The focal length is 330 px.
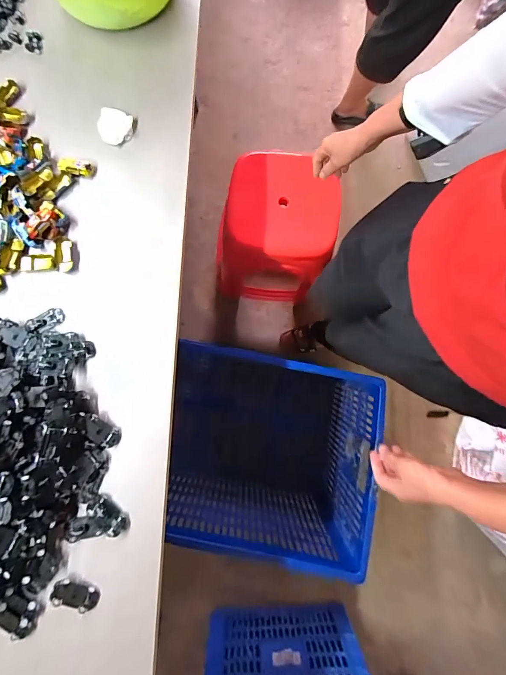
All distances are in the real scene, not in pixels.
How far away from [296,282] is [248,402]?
1.612 feet

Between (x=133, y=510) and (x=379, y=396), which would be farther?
(x=379, y=396)

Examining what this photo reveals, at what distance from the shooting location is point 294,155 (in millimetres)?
789

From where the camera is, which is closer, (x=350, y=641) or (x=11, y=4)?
(x=11, y=4)

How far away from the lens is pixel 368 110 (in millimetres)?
1237

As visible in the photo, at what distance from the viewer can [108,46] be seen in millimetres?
550

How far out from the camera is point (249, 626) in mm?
1248

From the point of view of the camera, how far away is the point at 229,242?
32.89 inches

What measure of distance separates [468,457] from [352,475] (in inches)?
21.97

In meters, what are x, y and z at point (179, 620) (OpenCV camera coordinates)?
(-0.268, 0.952, 1.374)

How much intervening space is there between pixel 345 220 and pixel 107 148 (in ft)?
4.362

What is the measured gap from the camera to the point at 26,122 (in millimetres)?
550

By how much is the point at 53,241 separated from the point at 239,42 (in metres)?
1.409

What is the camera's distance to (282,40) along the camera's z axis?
4.154 ft

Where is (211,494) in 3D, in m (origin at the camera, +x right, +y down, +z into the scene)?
(-0.137, 0.455, 1.134)

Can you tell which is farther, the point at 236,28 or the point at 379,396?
the point at 236,28

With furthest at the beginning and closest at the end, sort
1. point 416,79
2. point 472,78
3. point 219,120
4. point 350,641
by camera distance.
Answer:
point 219,120 → point 350,641 → point 416,79 → point 472,78

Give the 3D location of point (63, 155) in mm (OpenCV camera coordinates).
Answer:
(-363, -356, 550)

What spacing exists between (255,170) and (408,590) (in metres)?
1.508

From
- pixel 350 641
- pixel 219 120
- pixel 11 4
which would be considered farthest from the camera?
pixel 219 120

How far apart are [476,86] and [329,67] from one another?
134.1 centimetres

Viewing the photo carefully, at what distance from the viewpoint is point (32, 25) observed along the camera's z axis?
1.792ft

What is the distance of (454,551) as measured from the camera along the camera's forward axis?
1.405m
